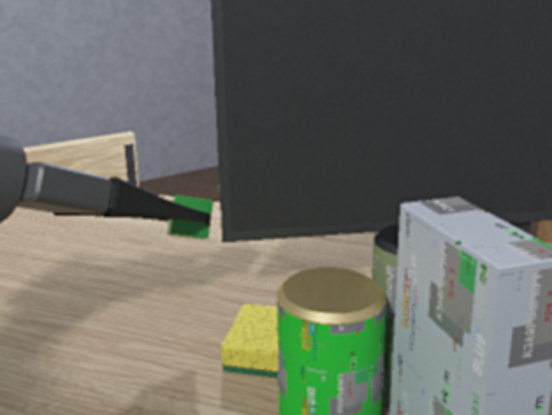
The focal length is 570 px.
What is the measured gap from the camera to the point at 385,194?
55.1 cm

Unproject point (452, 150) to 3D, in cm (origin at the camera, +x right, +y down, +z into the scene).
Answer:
(16.8, -5.5, 54.5)

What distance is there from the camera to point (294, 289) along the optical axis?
395mm

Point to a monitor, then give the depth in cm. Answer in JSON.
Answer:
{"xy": [507, 18], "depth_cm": 50.9}

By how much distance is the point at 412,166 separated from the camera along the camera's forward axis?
545 millimetres

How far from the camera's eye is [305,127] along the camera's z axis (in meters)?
0.517

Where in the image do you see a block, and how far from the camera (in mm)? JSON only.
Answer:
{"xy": [190, 225], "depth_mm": 548}

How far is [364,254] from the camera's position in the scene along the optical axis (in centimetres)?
70.7

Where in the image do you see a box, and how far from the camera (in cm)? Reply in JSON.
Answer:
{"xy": [475, 361], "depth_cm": 30.1}

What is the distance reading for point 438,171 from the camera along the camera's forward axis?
0.550m

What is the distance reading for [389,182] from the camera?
0.547 m

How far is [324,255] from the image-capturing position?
70.3cm

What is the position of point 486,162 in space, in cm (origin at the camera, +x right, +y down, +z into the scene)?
(20.3, -4.4, 55.4)
